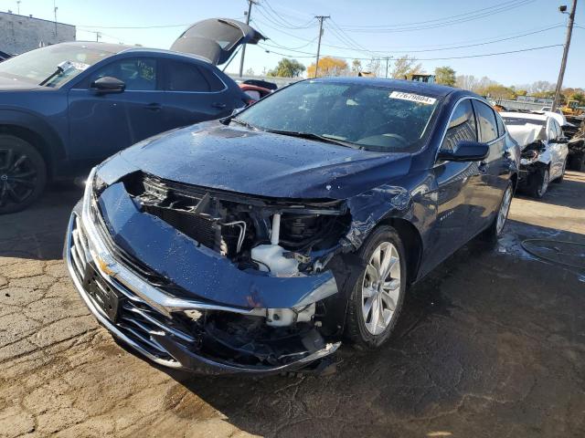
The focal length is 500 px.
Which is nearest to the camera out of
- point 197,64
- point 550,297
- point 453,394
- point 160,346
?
point 160,346

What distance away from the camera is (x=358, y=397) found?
9.07ft

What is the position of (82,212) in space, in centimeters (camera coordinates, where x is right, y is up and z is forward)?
(-128, 4, 304)

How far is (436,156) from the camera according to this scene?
11.8 ft

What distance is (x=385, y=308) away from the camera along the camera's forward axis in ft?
10.5

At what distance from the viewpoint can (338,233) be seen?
105 inches

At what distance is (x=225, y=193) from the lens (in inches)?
103

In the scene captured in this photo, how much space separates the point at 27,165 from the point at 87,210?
258 cm

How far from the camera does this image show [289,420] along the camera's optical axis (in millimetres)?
2521

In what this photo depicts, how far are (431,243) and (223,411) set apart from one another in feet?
6.30

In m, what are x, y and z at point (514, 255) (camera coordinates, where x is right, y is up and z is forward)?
(2.51, -0.42, 5.65)

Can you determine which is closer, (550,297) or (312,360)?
(312,360)

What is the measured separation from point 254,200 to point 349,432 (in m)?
1.26

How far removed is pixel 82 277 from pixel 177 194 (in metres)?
0.71

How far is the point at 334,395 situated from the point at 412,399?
1.47 ft

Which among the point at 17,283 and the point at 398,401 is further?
the point at 17,283

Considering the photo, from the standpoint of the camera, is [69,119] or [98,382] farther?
[69,119]

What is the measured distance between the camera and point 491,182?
4836mm

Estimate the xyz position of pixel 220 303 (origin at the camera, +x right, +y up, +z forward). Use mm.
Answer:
(-328, -387, 2289)

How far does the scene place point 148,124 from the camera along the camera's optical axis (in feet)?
19.4

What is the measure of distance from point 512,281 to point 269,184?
3236 mm

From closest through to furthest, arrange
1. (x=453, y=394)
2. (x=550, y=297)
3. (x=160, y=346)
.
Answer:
1. (x=160, y=346)
2. (x=453, y=394)
3. (x=550, y=297)

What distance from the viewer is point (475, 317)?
3.95 m
